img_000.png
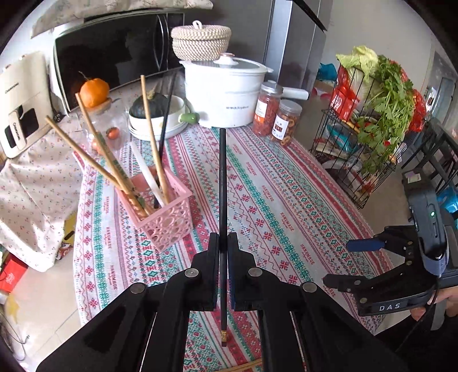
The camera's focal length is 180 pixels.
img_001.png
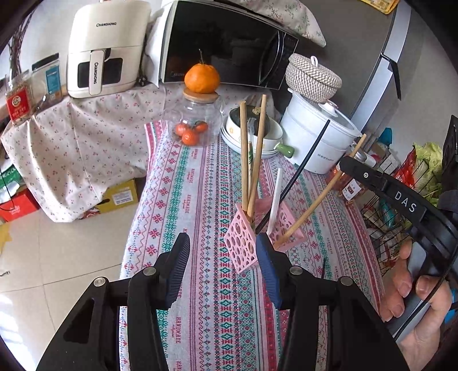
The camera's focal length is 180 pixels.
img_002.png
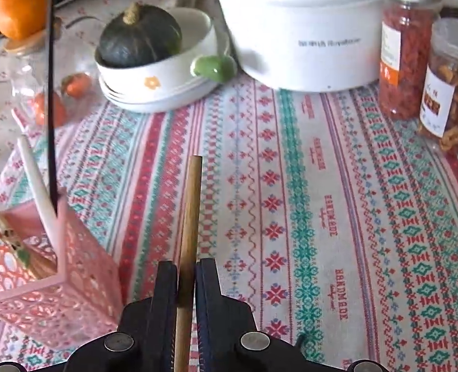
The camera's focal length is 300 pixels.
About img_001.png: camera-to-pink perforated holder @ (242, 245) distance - 23.0 centimetres.
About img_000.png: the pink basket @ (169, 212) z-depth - 20.4 centimetres.
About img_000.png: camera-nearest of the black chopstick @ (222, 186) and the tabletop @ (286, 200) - The black chopstick.
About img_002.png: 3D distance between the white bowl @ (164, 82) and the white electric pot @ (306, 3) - 17.5 centimetres.
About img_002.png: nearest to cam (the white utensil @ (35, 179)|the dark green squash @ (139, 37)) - The white utensil.
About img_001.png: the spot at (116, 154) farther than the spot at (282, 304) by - 44.3 centimetres.
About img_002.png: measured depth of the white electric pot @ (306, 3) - 30.6 centimetres.
